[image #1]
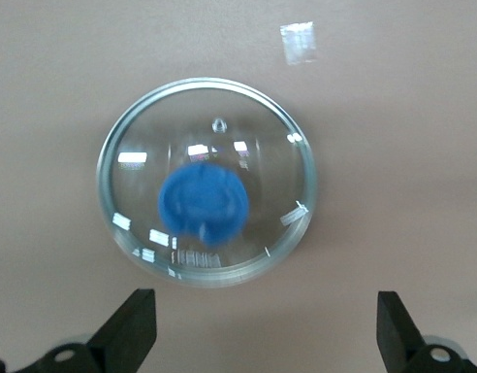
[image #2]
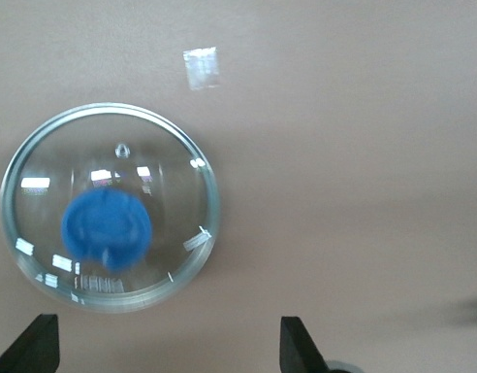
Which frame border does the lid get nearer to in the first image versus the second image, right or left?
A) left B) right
B
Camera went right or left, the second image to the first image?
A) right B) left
B
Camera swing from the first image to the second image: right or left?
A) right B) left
A
